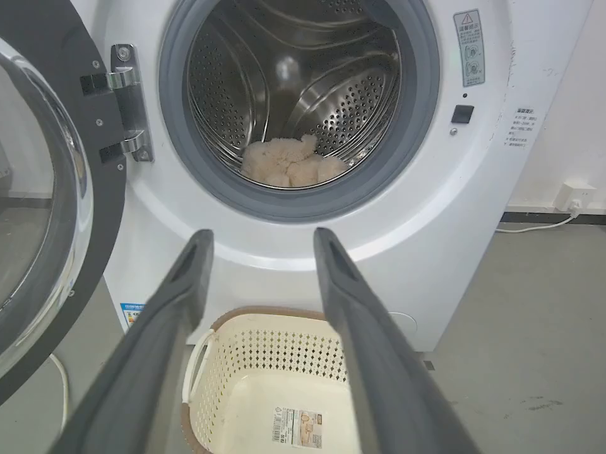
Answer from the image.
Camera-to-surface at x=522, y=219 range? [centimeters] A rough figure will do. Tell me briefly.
About 112 centimeters.
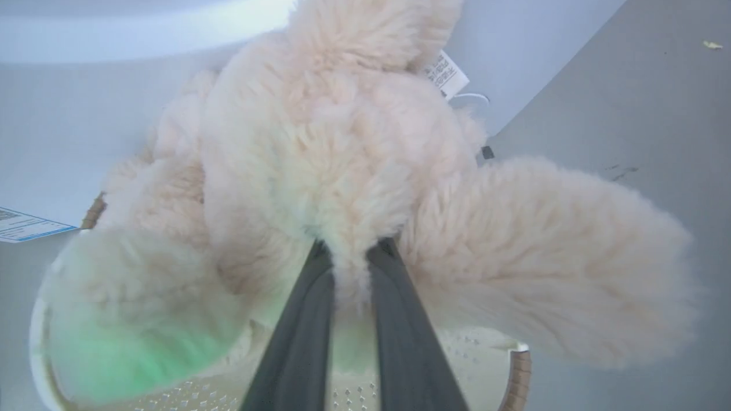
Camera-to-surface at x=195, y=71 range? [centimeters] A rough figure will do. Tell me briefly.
About 17 centimeters.
